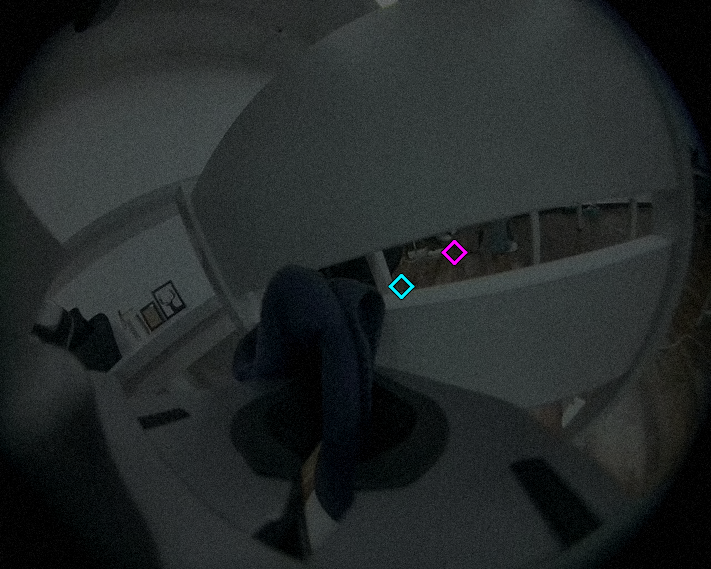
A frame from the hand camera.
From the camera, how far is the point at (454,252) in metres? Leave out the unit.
1.64
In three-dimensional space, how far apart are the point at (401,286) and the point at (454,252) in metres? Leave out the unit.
0.76
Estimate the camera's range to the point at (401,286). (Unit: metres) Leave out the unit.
1.52
